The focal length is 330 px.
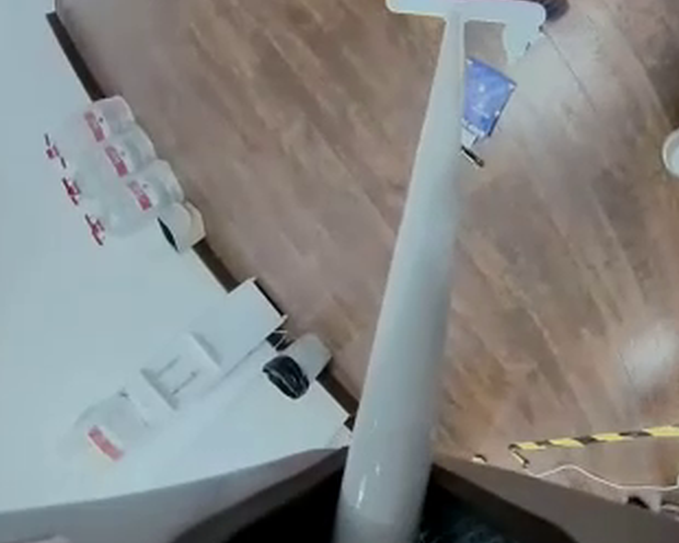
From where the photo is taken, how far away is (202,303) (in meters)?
1.91

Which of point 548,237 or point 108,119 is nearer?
point 548,237

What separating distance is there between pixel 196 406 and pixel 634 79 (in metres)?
2.08

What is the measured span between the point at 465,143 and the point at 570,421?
0.90 meters

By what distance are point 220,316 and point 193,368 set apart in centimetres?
29.2

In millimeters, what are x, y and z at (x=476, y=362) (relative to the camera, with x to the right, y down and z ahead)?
(437, 294, 982)

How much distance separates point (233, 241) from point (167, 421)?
3.086ft

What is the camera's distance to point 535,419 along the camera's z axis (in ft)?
3.08

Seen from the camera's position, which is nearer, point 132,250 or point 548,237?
point 548,237

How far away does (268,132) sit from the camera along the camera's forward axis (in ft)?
3.31

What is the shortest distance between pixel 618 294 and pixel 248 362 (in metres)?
1.75

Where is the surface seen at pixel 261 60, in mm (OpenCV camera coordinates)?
(-229, -588, 849)

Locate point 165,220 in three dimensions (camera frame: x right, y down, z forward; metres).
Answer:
(-0.938, -0.279, 1.715)

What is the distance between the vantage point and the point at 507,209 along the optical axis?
2.064ft

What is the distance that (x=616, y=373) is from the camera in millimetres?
632

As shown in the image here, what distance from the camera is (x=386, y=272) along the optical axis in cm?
102.0

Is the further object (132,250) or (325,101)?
(132,250)

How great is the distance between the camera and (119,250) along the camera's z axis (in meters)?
1.76

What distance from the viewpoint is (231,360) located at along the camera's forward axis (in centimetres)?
163.5

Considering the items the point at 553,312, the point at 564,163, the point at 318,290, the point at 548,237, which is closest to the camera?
the point at 564,163

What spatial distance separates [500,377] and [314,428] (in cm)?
123.3

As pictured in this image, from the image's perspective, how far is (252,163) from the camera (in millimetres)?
1167

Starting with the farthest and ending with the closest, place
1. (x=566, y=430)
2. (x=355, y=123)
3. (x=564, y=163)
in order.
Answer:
1. (x=566, y=430)
2. (x=355, y=123)
3. (x=564, y=163)
